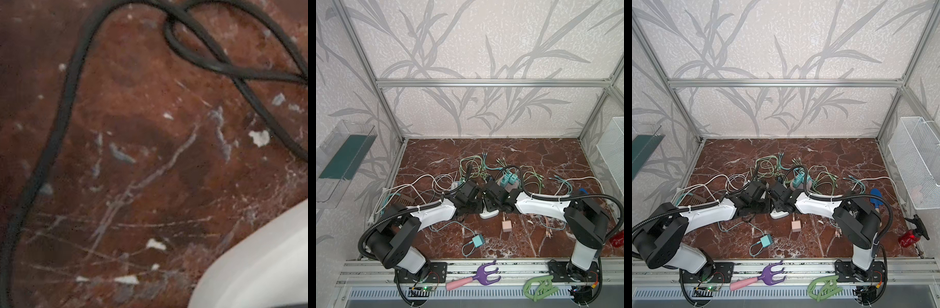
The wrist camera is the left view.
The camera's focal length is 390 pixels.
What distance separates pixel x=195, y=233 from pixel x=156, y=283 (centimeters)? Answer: 1.7
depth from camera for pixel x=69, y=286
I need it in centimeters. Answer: 11.0
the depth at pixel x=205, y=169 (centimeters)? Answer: 11.5
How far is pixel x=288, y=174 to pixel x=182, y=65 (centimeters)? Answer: 4.3
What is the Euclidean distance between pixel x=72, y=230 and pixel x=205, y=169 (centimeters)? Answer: 3.8
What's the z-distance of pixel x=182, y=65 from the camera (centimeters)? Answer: 11.7
